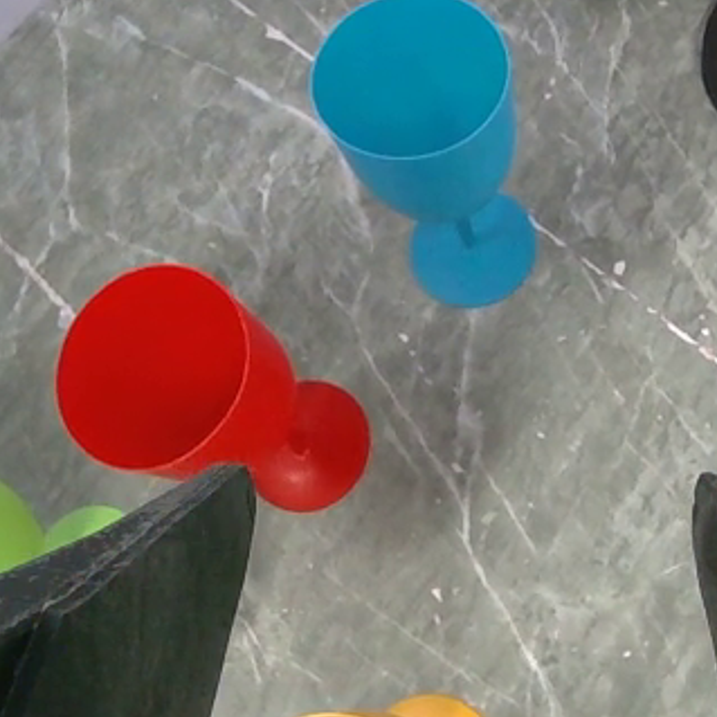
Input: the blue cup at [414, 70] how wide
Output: 7.2 centimetres.
